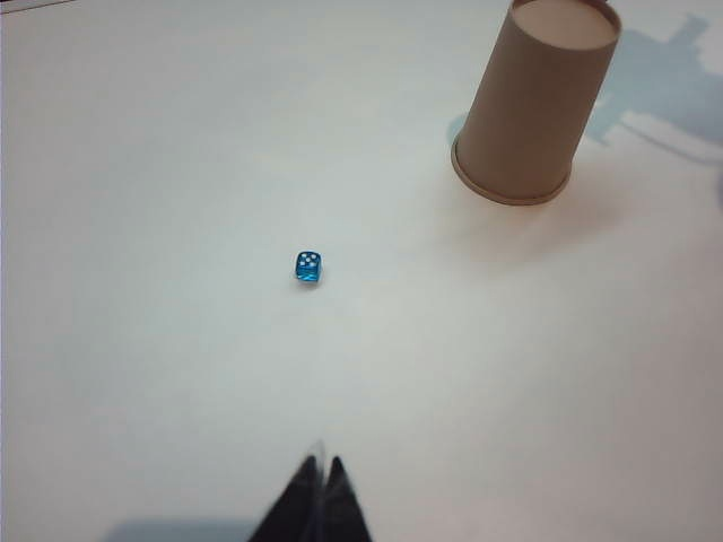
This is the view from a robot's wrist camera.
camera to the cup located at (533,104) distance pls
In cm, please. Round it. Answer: 25 centimeters.
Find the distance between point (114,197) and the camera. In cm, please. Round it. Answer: 29 centimeters.
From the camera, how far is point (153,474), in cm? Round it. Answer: 21 centimeters.
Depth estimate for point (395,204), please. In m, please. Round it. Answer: 0.29 meters.
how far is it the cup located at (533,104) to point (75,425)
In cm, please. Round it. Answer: 25 centimeters.
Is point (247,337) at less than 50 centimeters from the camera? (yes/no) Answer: Yes.
